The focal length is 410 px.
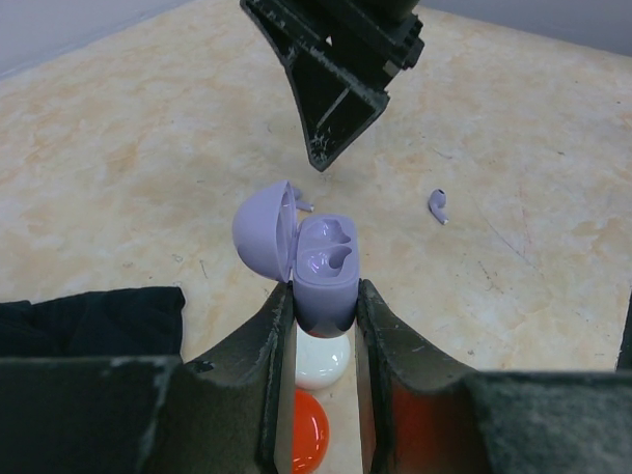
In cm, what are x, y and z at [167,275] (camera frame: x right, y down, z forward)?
(-11.4, 3.0, 31.4)

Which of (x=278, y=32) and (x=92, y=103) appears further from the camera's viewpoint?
(x=92, y=103)

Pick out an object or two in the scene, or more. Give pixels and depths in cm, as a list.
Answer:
- round white disc (321, 362): 24.7 cm
- orange-red disc (305, 435): 22.2 cm
- open lavender charging case (326, 271): 12.2 cm

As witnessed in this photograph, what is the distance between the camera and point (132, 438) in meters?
0.03

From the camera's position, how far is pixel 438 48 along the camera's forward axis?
22.33 inches

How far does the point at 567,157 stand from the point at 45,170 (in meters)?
0.52

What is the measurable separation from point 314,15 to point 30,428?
24.6 centimetres

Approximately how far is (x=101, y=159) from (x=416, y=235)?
0.32m

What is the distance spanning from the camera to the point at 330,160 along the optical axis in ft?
0.94

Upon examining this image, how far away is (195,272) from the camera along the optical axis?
12.42 inches

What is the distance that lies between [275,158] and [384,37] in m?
0.20

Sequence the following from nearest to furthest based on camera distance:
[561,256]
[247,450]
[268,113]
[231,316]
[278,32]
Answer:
[247,450]
[278,32]
[231,316]
[561,256]
[268,113]

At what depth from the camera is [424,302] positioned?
296 mm

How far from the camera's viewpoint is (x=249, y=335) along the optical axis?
9.2 cm

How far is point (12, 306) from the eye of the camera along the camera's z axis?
0.863 feet

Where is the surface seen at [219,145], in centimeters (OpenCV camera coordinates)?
(-10.0, -9.4, 42.1)

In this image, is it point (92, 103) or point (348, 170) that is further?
point (92, 103)

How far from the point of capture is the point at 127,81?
1.667 ft
